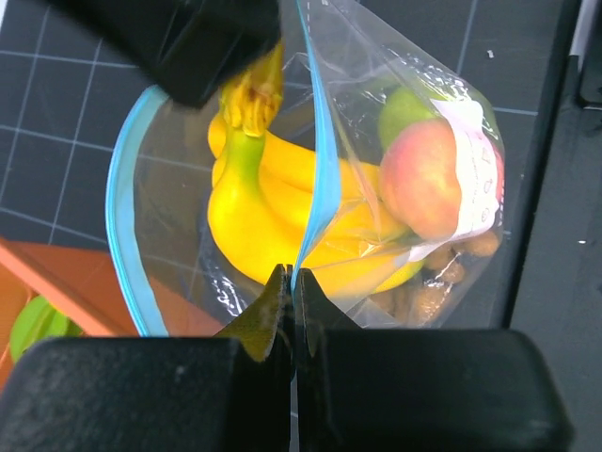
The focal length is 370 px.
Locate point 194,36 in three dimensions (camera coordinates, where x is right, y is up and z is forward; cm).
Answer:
(-3.7, 6.6, 12.5)

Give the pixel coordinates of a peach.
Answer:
[423,180]

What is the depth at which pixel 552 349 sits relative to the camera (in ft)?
0.96

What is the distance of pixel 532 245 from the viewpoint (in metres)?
0.30

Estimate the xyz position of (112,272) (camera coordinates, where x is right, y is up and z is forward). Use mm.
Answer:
(-170, -40, 328)

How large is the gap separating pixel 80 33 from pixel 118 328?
1.441 ft

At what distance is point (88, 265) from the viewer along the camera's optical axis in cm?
31.6

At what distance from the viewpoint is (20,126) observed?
1.630 feet

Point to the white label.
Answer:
(478,159)

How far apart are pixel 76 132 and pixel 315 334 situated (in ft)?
1.65

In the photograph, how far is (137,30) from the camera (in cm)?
12.2

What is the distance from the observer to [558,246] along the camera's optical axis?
297mm

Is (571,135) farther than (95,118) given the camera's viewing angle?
No

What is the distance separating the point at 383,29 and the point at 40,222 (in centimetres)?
46.8

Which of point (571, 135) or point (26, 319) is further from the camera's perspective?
point (26, 319)

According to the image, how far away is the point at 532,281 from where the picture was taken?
0.30 metres

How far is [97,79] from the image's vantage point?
0.46 m

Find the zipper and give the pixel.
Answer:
(325, 171)

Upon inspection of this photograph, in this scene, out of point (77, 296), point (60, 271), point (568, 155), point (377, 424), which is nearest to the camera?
point (377, 424)

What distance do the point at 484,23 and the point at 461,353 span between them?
1.267 ft

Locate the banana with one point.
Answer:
[273,221]
